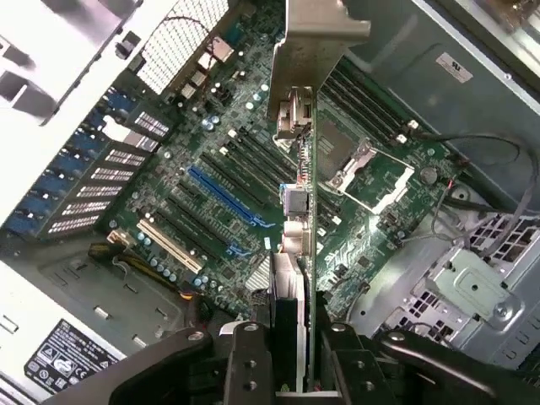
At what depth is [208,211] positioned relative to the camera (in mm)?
378

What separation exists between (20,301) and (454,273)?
0.36 m

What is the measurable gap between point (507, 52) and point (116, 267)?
0.38 metres

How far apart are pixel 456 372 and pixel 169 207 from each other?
33.7cm

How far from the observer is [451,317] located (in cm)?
33.5

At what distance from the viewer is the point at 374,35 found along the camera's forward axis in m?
0.31

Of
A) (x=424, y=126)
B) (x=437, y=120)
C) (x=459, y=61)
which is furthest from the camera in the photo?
(x=424, y=126)

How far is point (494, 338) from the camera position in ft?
1.04

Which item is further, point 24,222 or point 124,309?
point 124,309

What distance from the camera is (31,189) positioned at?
250 millimetres

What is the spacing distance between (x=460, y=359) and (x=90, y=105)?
0.804 ft

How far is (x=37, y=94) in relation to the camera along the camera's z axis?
36.2 cm

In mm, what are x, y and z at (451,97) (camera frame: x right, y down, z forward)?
(169, -101, 304)

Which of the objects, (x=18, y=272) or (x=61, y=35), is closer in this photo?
(x=18, y=272)

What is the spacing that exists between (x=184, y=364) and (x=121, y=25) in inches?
16.26

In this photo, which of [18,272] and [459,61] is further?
[459,61]

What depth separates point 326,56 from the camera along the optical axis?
10.3 cm

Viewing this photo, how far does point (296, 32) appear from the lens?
9.1cm

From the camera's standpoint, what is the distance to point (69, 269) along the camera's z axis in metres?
0.28

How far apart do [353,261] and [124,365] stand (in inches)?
12.99

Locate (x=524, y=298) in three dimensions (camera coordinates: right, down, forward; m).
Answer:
(0.246, 0.088, 0.316)

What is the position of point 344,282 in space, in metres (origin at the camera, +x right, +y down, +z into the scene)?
(0.088, 0.088, 0.387)

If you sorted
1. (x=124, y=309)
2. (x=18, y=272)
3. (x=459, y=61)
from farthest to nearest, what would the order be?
(x=124, y=309) > (x=459, y=61) > (x=18, y=272)
